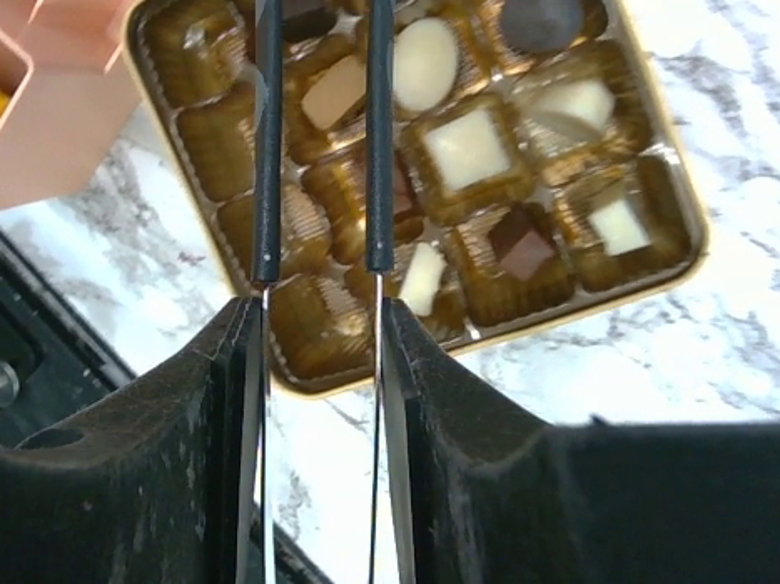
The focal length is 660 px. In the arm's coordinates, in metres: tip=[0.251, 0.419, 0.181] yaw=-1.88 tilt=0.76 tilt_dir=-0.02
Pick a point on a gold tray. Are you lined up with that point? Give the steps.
Gold tray: at (189, 47)
Going straight down, the gripper lands at: (420, 227)
Offset right in the picture ≈ -0.106 m
Offset up in the picture ≈ 0.079 m
Picture right, in the arm's axes = (cos(yaw), sin(yaw)) = (cos(-1.88), sin(-1.88)) = (-0.304, -0.953)
Picture up, in the arm's axes = (-sin(yaw), cos(yaw)) = (0.953, -0.304)
Move = offset right * picture right + offset up * picture up = -0.106 * (-0.304, -0.953) + 0.079 * (0.953, -0.304) = (0.108, 0.077) m
New position = tip + move = (0.251, 0.419) + (0.108, 0.077) = (0.359, 0.496) m
Length of the move = sqrt(0.108^2 + 0.077^2) = 0.133 m
Lined up (within 0.02 m)? 0.133 >= 0.02, so no
